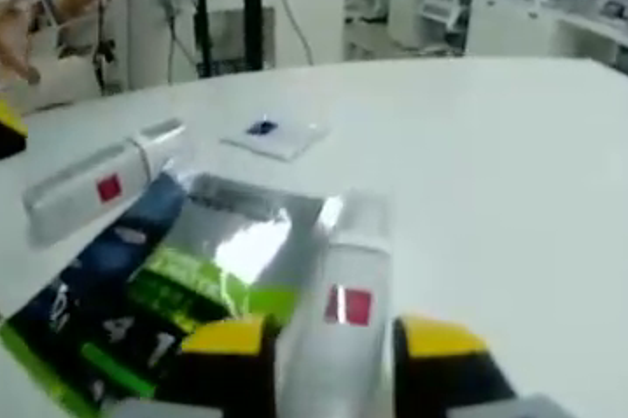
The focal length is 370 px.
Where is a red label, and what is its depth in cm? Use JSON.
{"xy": [348, 305], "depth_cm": 12.5}
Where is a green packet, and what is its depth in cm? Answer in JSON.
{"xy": [209, 249], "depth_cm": 17.3}
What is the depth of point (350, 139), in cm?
28.5
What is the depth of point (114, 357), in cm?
11.5
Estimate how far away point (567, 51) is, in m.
2.165
